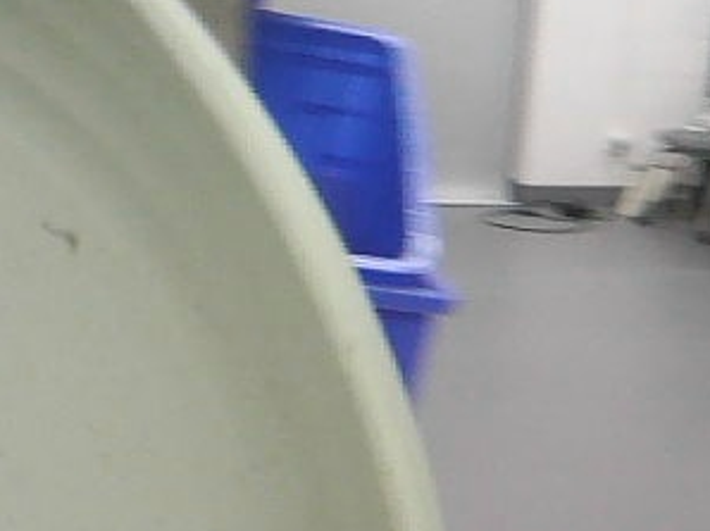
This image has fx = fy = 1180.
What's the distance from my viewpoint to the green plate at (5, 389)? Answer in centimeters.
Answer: 14.7cm.
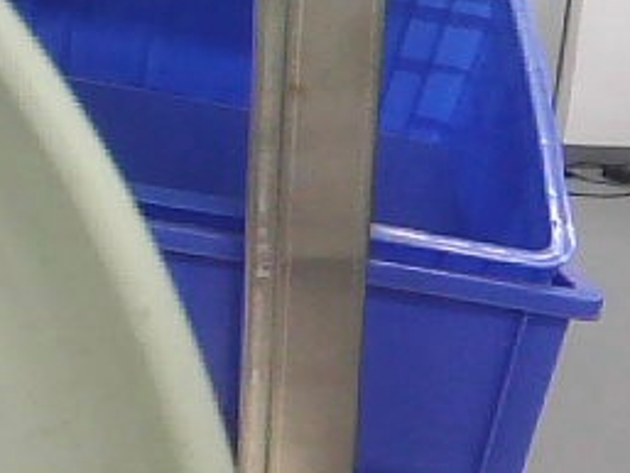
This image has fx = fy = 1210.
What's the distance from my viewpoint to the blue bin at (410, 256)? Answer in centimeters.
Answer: 70.6cm.
